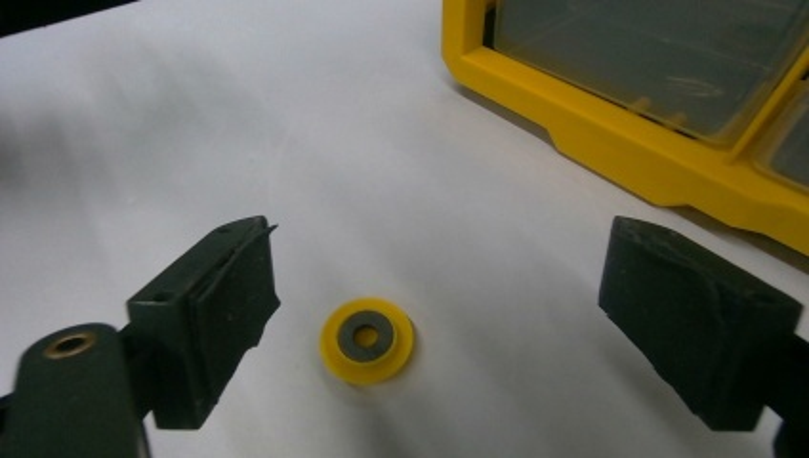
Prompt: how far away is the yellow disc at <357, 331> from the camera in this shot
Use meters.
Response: 0.134 m

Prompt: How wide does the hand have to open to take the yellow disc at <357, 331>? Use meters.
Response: 0.029 m

